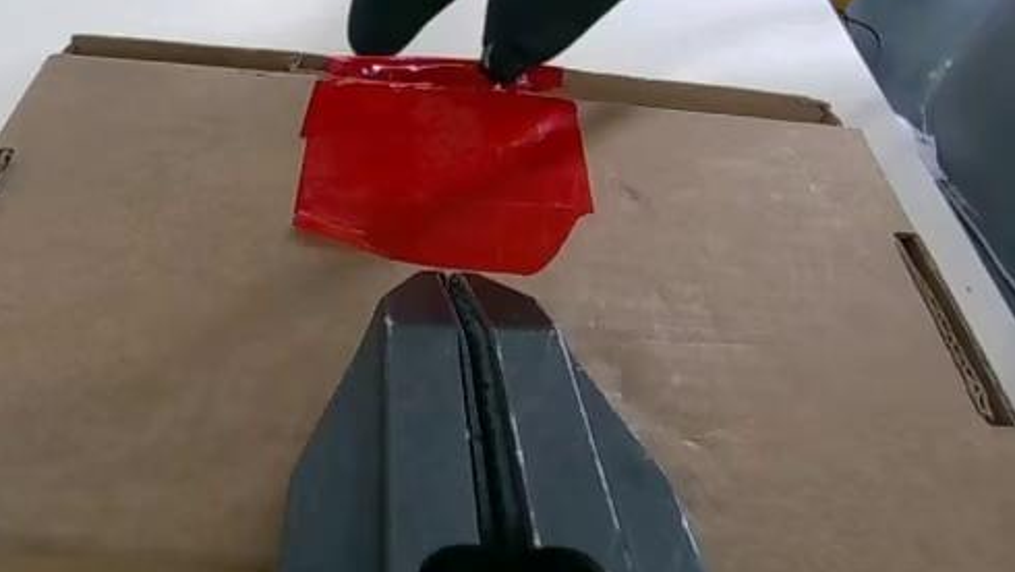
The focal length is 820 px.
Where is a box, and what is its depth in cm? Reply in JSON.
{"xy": [32, 490], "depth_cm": 8.7}
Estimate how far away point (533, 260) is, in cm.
11.5
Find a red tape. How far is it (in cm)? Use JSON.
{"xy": [433, 168], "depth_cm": 12.3}
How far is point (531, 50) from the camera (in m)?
0.143
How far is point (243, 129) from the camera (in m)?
0.129
